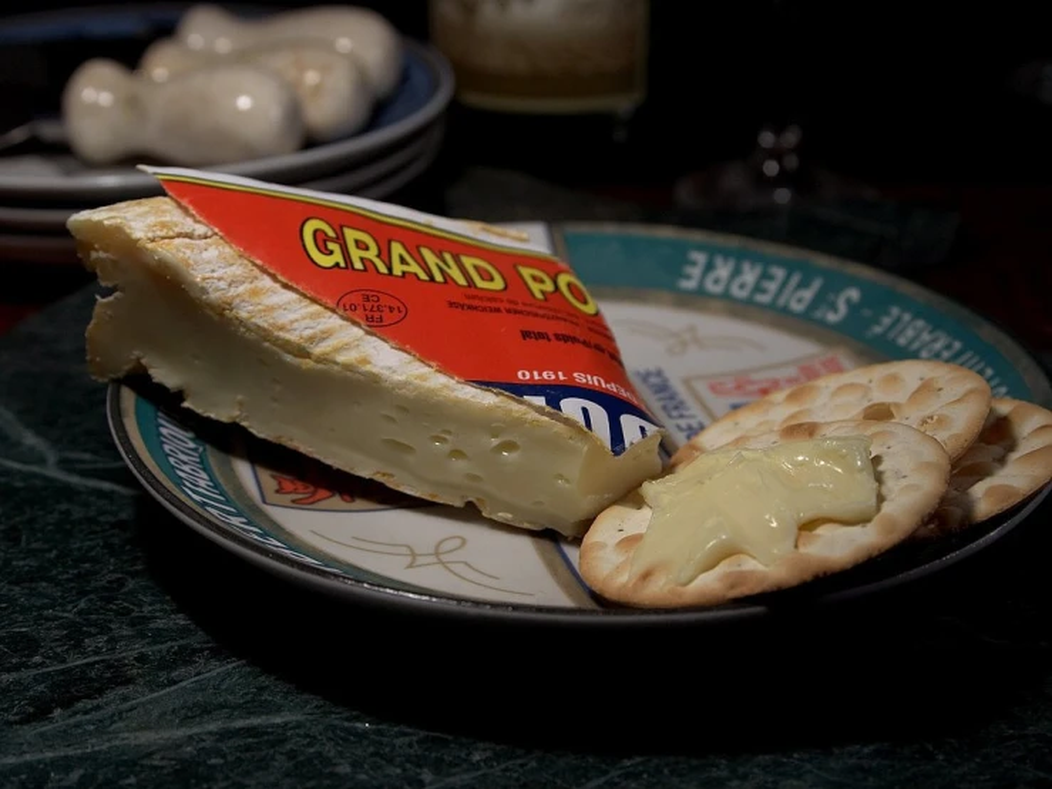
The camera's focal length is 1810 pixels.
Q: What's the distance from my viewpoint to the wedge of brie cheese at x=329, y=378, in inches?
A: 13.8 in
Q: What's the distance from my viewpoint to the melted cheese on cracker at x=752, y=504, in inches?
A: 12.2 in
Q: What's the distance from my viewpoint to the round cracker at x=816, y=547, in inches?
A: 11.8 in
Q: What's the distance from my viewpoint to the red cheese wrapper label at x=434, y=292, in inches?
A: 14.3 in
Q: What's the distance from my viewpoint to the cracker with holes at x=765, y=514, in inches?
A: 12.0 in
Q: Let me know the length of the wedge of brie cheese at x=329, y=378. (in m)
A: 0.118 m
